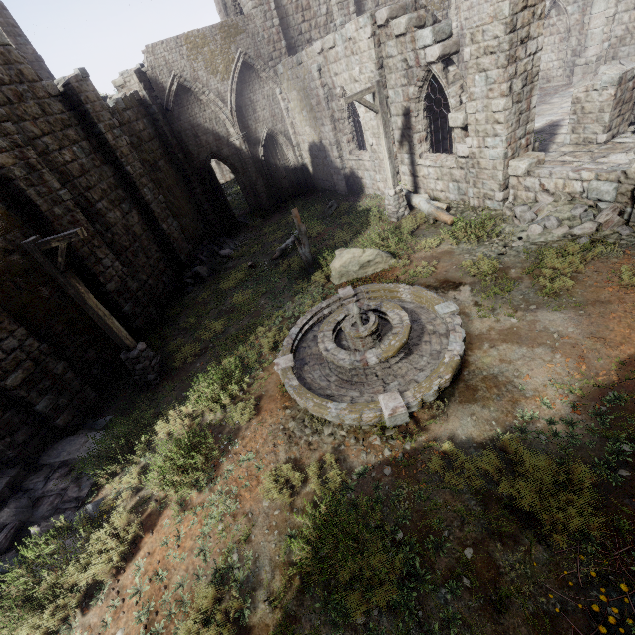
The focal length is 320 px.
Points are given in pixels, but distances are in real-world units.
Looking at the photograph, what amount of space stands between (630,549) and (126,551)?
293 inches

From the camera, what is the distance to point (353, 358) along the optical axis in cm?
649

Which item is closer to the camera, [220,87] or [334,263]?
[334,263]

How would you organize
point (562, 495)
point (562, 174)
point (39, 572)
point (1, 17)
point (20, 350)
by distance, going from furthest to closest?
point (1, 17)
point (562, 174)
point (20, 350)
point (39, 572)
point (562, 495)

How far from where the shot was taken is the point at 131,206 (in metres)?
13.8

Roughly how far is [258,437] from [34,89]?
44.3 ft

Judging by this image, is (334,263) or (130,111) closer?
(334,263)

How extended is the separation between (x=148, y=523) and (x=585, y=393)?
26.4 feet

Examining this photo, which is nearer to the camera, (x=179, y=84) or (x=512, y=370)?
(x=512, y=370)

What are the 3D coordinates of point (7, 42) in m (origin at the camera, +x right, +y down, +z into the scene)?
(-9.69, -8.60, 9.98)

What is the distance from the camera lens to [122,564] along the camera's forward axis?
5.42m

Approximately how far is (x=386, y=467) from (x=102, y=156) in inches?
600

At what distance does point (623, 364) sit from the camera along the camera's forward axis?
5.30 m

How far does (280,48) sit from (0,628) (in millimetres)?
25076

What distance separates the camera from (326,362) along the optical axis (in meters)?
7.20

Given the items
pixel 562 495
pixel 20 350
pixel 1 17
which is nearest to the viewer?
pixel 562 495

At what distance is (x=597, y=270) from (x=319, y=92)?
1492 cm

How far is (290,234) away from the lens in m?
16.6

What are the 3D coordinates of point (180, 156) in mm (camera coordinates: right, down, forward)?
(-7575, -8958, 17705)

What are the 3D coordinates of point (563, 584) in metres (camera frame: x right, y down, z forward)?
(2.84, 3.08, 3.68)

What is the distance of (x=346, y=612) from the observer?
13.5 ft

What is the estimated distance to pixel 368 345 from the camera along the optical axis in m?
6.86

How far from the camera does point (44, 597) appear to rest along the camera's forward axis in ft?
17.7
